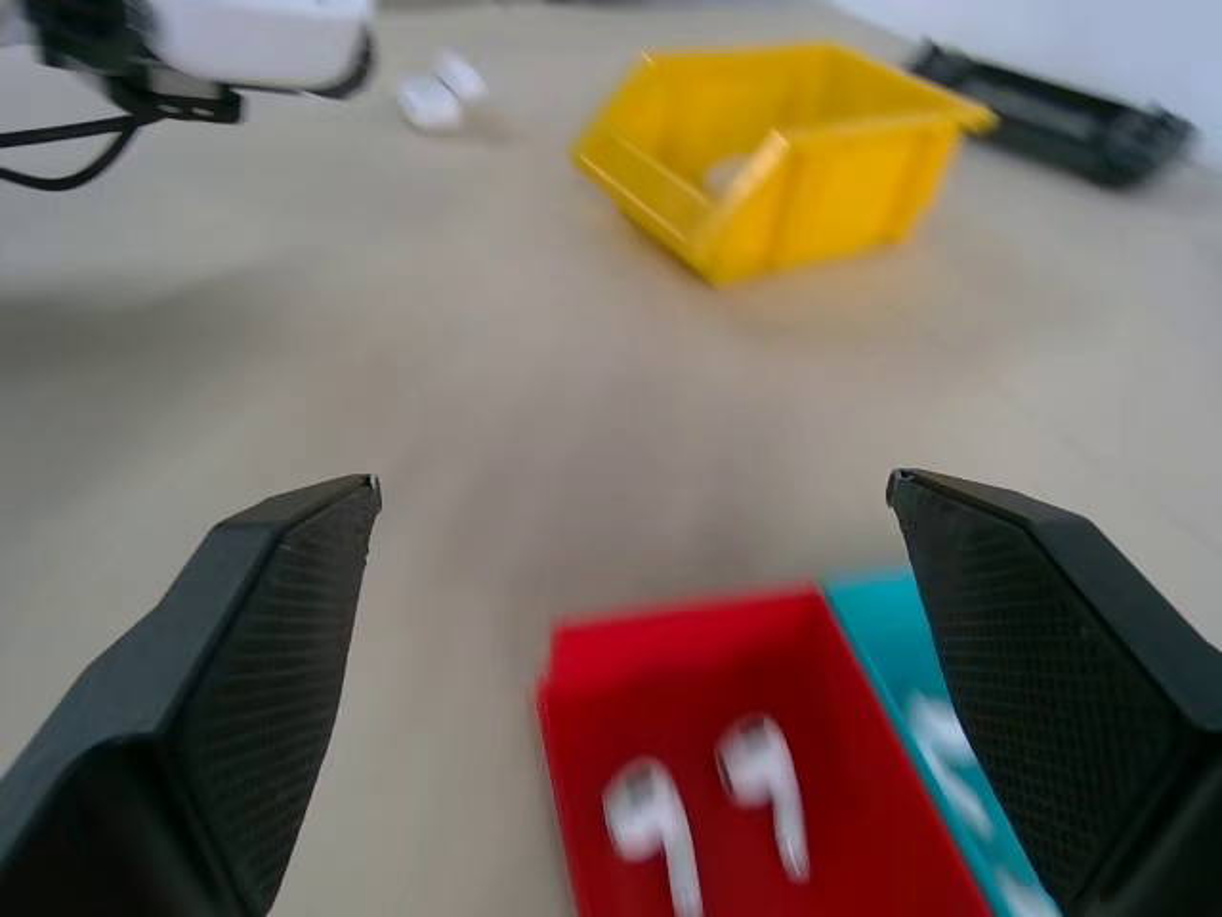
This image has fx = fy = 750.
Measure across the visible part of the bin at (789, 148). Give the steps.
Actual span: about 16.3 cm
Opposite edges: (668, 54), (903, 238)
Apparent span = sqrt((903 - 668)^2 + (238 - 54)^2) = 298 px
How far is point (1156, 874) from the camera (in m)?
0.06
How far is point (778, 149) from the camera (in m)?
0.33
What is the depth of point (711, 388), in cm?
32.3
